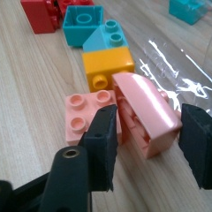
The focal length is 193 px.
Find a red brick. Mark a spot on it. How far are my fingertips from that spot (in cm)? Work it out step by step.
Where the fingertips would meet: at (148, 117), depth ≈ 11.2 cm
Red brick: at (41, 13), depth ≈ 16.7 cm
Forward = object depth − fingertip depth = 16.7 − 11.2 = 5.5 cm
Right of the fingertips ≈ -9.0 cm
Down from the fingertips ≈ -8.8 cm
Total distance = √(forward² + right² + down²) = √(5.5² + (-9.0)² + (-8.8)²) = 13.7 cm
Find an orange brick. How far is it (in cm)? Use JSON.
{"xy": [107, 66], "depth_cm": 12.1}
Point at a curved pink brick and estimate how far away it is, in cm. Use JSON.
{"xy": [147, 116], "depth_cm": 8.8}
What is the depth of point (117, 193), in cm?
11.2
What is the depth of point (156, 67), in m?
0.166
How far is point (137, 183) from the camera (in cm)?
11.5
